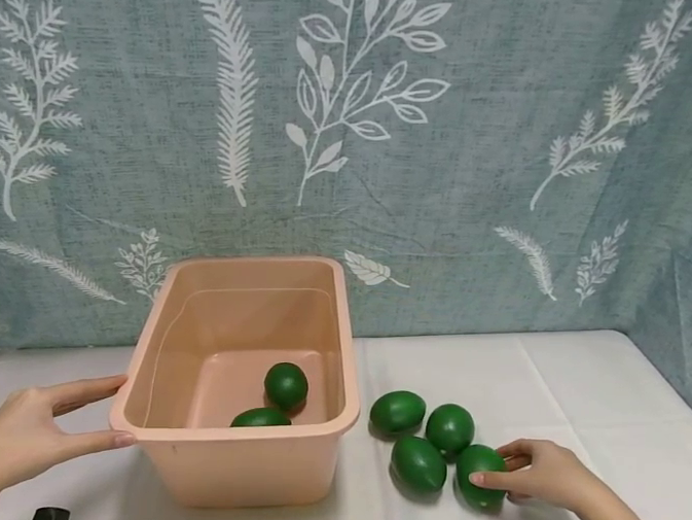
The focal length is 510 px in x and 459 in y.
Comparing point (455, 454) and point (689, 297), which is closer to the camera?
point (455, 454)

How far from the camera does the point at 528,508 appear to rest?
0.556 m

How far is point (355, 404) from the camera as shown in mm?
482

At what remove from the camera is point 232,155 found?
1.895ft

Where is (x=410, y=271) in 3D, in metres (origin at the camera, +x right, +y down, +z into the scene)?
(0.090, 0.018, 0.711)

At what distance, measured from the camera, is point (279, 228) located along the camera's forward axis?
656 millimetres

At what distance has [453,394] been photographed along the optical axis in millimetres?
703

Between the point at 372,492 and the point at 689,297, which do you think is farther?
the point at 689,297

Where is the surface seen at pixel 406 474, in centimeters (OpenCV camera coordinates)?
(6.8, 26.5, 55.5)

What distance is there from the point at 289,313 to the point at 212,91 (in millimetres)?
351

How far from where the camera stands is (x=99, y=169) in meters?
0.558

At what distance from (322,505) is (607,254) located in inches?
21.08

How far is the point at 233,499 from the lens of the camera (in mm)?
504

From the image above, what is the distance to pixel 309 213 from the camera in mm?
649

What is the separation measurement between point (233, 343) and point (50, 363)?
268 mm

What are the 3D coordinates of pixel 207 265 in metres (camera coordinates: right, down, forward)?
(-0.184, 0.009, 0.668)

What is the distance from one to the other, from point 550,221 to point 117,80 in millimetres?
543

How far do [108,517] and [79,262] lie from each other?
0.333m

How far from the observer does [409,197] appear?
25.14 inches

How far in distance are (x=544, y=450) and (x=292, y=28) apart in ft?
1.736
